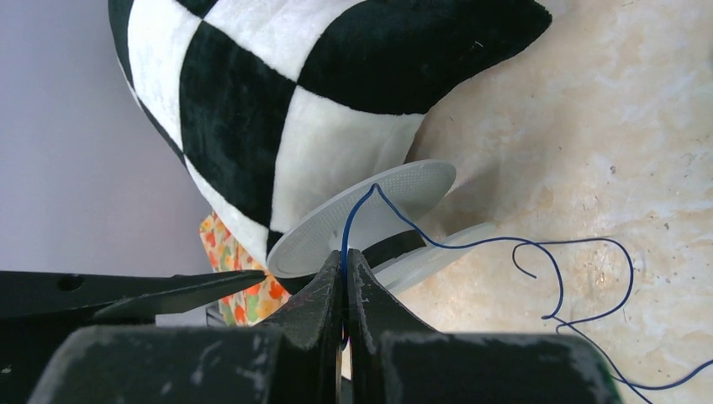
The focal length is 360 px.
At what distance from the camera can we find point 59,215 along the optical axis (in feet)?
2.117

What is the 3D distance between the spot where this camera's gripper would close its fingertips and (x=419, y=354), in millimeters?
118

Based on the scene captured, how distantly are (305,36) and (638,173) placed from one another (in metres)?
0.287

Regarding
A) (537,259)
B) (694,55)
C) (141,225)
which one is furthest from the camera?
(141,225)

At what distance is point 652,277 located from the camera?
285 millimetres

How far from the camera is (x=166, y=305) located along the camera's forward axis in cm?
17.3

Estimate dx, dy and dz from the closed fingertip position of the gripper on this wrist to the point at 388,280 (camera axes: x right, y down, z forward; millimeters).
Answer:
(29, 41, 147)

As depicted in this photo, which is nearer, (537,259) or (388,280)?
(388,280)

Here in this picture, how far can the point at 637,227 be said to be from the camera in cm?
28.9

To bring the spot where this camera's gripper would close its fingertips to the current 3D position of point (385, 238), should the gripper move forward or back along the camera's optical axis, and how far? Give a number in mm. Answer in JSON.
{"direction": "forward", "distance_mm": 159}

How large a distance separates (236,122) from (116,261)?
55.4 cm

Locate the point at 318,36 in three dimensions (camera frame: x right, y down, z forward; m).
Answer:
(-0.030, -0.132, 0.286)

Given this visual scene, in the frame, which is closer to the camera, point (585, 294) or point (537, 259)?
point (585, 294)

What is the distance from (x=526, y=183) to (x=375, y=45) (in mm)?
192

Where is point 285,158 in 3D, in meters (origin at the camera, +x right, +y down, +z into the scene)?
(-0.065, -0.042, 0.332)

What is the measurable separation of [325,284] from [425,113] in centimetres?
28.3

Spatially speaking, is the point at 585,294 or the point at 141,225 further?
the point at 141,225

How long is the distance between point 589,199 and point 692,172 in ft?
0.223

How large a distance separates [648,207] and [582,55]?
13.6cm

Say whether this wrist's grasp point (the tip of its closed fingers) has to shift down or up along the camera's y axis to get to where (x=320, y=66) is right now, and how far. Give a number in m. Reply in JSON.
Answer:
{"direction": "up", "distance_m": 0.129}

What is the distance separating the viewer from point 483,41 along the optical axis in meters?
0.273

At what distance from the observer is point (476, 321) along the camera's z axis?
0.392 meters

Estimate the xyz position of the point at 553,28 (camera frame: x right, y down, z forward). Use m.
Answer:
(0.174, -0.155, 0.317)

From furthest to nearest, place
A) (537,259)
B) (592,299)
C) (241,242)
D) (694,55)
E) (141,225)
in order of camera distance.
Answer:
(141,225) > (241,242) > (537,259) > (592,299) > (694,55)

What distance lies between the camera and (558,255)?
0.331 m

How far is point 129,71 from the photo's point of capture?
0.494 meters

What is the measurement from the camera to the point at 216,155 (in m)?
0.378
